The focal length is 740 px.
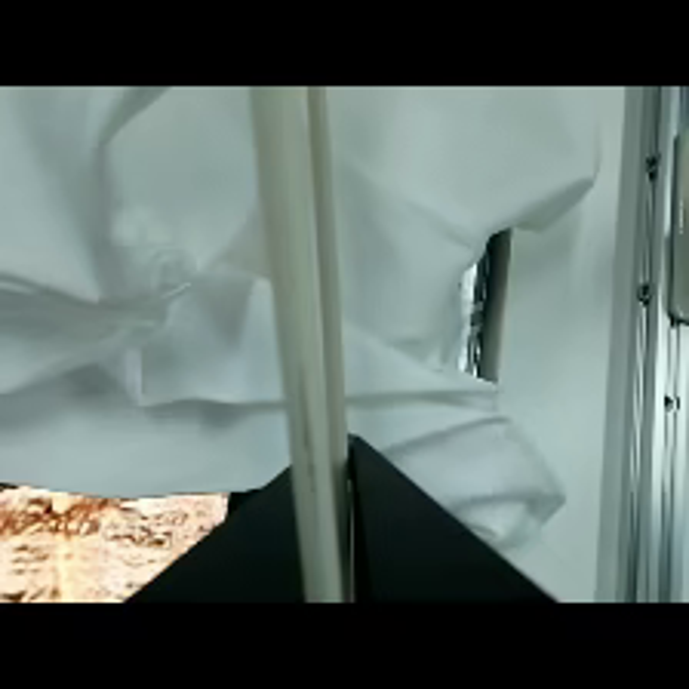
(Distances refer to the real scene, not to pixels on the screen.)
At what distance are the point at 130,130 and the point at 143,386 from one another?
0.090 metres

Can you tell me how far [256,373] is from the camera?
266 mm

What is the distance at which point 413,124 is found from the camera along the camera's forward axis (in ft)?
0.884

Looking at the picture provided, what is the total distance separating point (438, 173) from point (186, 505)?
0.497ft

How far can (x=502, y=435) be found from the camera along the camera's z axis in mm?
260

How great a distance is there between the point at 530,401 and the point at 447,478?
0.283ft

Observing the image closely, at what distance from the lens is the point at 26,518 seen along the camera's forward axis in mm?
254

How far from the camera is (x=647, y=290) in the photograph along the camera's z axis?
350mm

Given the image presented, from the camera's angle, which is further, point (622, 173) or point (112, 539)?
point (622, 173)

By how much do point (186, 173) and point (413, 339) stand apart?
100 mm

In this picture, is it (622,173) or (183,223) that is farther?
(622,173)

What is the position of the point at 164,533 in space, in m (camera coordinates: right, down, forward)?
(-0.057, 0.064, 0.267)

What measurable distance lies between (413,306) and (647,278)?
0.149 metres

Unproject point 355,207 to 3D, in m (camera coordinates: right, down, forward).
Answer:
(0.012, -0.053, 0.259)

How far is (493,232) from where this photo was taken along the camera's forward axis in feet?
0.893

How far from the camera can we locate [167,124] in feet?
0.856

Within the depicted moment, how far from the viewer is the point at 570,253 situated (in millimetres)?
345

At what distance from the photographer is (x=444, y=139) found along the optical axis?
10.67 inches

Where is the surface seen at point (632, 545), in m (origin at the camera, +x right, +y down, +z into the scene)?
(0.138, 0.084, 0.330)

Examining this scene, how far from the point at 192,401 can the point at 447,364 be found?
99 millimetres
